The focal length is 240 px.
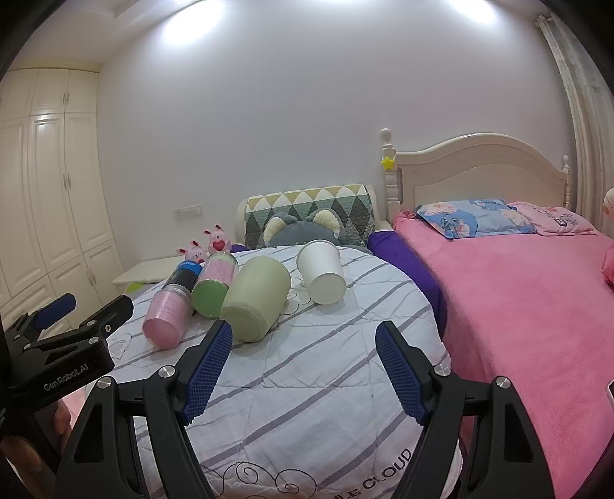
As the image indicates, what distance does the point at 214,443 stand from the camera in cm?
14.3

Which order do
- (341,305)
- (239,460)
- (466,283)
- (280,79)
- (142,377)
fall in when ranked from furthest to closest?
(280,79)
(466,283)
(341,305)
(142,377)
(239,460)

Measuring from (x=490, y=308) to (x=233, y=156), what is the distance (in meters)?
1.426

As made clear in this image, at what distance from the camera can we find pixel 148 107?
1.158 meters

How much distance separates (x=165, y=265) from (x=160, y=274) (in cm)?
17.3

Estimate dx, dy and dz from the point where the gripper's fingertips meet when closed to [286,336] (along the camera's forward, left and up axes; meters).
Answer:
(0.145, 0.020, -0.052)

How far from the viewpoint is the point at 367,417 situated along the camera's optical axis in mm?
157

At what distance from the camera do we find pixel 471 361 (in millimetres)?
409

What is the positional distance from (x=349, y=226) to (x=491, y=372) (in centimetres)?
90.3

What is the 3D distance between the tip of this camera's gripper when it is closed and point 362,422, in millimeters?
103

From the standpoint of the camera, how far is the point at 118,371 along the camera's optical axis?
0.217 meters

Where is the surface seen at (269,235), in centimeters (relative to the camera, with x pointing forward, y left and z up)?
(111.4, 15.8, 13.3)

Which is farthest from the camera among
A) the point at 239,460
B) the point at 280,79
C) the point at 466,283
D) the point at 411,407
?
the point at 280,79

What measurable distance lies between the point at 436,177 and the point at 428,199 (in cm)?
14.3

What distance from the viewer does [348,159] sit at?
1.210 meters

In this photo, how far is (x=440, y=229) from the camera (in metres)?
0.927

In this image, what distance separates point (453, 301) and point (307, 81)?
4.235ft

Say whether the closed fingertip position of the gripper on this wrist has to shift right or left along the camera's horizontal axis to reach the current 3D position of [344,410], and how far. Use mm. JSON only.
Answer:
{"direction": "right", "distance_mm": 33}

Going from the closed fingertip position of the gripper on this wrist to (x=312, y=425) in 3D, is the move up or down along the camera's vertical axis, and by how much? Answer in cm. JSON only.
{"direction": "down", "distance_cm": 9.2}

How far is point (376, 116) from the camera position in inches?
42.70

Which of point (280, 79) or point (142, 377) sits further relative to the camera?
point (280, 79)

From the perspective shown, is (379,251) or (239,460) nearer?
(239,460)

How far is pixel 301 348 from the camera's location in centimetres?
25.0

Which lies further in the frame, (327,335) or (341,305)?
(341,305)

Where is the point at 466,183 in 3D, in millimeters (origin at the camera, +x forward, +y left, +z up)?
(1114, -984, 479)

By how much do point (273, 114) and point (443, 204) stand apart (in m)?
1.068

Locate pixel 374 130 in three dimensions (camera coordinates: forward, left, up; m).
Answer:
(1.121, -0.395, 0.733)
